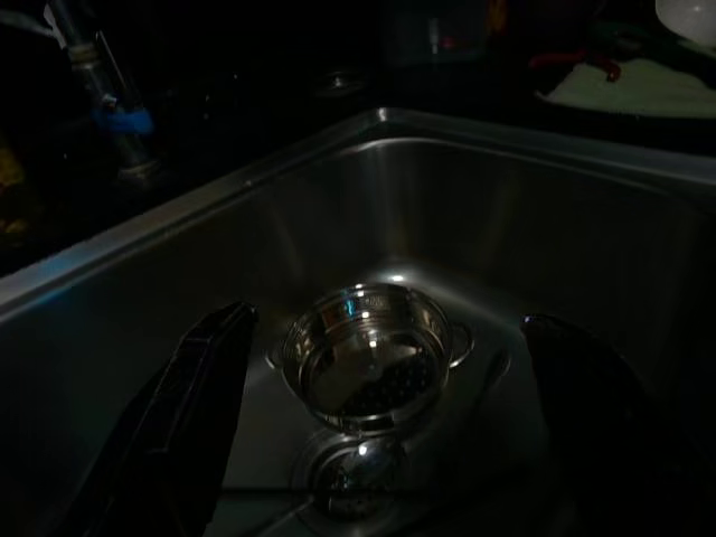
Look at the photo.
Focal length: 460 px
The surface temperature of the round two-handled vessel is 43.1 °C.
(1) How much is the distance from pixel column 261, row 169 to the drain at column 356, row 480, in meters? Round it. Format: JSON
Solution: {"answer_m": 0.30}
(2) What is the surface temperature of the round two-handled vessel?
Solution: 43.1 °C
(3) If I'm looking through this camera, how far away is the drain at column 356, row 480, in meters? Round it. Format: JSON
Solution: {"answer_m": 0.40}
(4) Give me the depth of pixel column 632, row 99. I need it in meters. Round it. Format: JSON
Solution: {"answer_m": 0.39}
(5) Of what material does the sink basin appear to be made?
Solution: The sink basin appears to be made of stainless steel.
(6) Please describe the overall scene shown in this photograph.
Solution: The photograph shows a dimly lit sink viewed from above, with two dark gripper fingers extending into view from the bottom. A shiny round vessel with two looped handles and a perforated base rests in the basin, with utensils nearby. The surrounding counter is mostly in shadow, with a pale item visible at the upper right.
(7) What's the camera depth reading for pixel column 289, row 323, in meters? Round it. Format: JSON
Solution: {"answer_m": 0.48}
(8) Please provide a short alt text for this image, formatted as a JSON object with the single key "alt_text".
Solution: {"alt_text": "A dimly lit kitchen sink containing a round, two-handled steamer pot, seen between two dark gripper fingers."}
